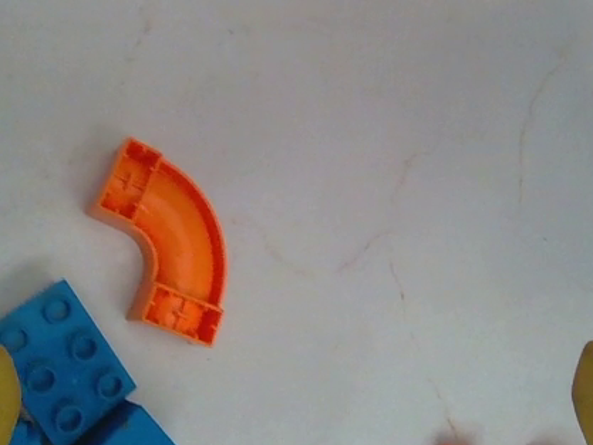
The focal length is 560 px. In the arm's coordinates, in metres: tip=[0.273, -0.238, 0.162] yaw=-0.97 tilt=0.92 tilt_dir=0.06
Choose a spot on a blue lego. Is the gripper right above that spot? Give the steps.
Blue lego: at (74, 378)
Where the gripper would land: (92, 357)
Offset right in the picture ≈ -0.006 m
Offset up in the picture ≈ -0.007 m
Picture right, in the arm's axes = (cos(yaw), sin(yaw)) = (cos(-0.97), sin(-0.97)) = (0.565, -0.825)
Picture up, in the arm's axes = (-sin(yaw), cos(yaw)) = (0.825, 0.565)
Move = offset right · picture right + offset up · picture up = -0.006 · (0.565, -0.825) + (-0.007) · (0.825, 0.565) = (-0.009, 0.001) m
New position = tip + move = (0.273, -0.238) + (-0.009, 0.001) = (0.264, -0.237) m
Length of the move = √((-0.009)² + 0.001²) = 0.009 m
Lined up (within 0.02 m)? 0.009 < 0.02, so yes
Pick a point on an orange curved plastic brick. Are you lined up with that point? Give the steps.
Orange curved plastic brick: at (147, 199)
Where the gripper would land: (92, 357)
Offset right in the picture ≈ 0.018 m
Offset up in the picture ≈ 0.060 m
Picture right, in the arm's axes = (cos(yaw), sin(yaw)) = (cos(-0.97), sin(-0.97)) = (0.565, -0.825)
Picture up, in the arm's axes = (-sin(yaw), cos(yaw)) = (0.825, 0.565)
Move = offset right · picture right + offset up · picture up = 0.018 · (0.565, -0.825) + 0.060 · (0.825, 0.565) = (0.060, 0.019) m
New position = tip + move = (0.273, -0.238) + (0.060, 0.019) = (0.333, -0.219) m
Length of the move = √(0.060² + 0.019²) = 0.063 m
Lined up (within 0.02 m)? 0.063 ≥ 0.02, so no
